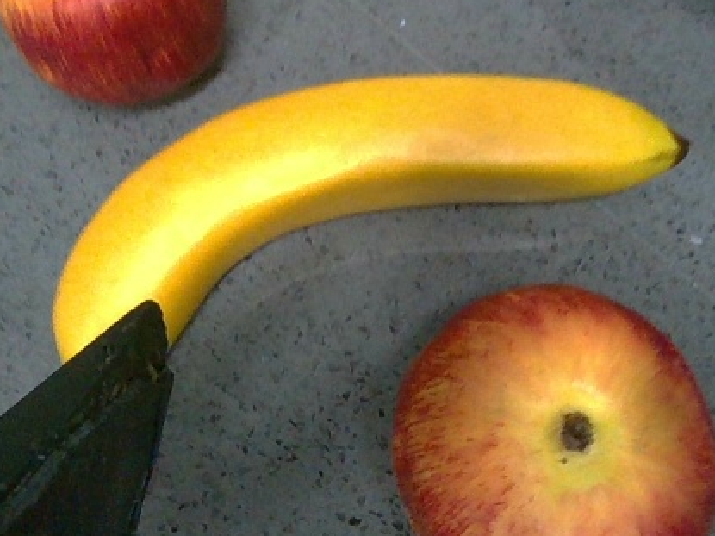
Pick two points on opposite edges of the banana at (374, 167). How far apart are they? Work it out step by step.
Physical size ≈ 16.0 cm
Edge pixels: (63, 274), (603, 89)
Size in the image = sqrt((603 - 63)^2 + (274 - 89)^2) = 571 px
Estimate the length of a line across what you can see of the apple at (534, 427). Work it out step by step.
Physical size ≈ 6.3 cm
Edge pixels: (393, 427), (714, 427)
Size in the image = 714 - 393 = 321 px
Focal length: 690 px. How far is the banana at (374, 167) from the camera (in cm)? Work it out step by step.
Depth = focal length * physical size / size in the image = 690 * 16.0 / 571 = 19.3 cm
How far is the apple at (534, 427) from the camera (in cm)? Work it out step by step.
Depth = focal length * physical size / size in the image = 690 * 6.3 / 321 = 13.5 cm
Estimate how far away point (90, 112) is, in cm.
24.3
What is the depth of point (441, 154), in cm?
19.1
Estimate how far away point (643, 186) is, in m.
0.223
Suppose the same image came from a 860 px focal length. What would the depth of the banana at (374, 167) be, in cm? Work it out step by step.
Depth = focal length * physical size / size in the image = 860 * 16.0 / 571 = 24.1 cm
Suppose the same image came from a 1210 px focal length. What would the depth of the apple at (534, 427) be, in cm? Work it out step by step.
Depth = focal length * physical size / size in the image = 1210 * 6.3 / 321 = 23.7 cm
